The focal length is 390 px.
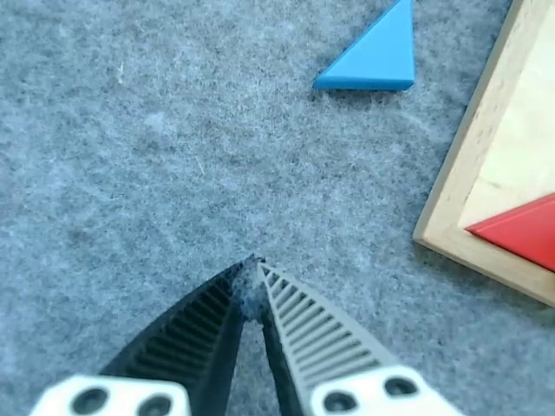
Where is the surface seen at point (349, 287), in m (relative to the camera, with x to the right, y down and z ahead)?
(0.024, 0.026, 0.132)

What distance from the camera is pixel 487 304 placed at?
13.5 cm

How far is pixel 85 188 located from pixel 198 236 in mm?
40

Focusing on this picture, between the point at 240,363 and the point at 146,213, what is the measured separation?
0.189 feet

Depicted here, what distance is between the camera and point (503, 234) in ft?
0.423

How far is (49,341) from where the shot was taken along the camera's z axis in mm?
123

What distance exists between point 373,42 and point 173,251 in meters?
0.096

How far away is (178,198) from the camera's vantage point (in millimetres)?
130

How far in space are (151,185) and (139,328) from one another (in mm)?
46

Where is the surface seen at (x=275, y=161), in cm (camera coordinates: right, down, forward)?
(-0.1, -1.7, 13.4)

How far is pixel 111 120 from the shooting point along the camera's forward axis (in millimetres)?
131

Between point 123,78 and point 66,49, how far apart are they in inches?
0.85

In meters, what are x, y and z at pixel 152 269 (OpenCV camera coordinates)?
(-0.041, 0.019, 0.128)

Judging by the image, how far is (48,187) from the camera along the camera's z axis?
0.419 ft

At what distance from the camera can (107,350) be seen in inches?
4.92

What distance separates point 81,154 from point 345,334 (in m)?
0.101

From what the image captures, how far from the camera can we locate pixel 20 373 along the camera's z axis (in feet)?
0.397

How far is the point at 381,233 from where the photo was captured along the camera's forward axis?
13.5cm
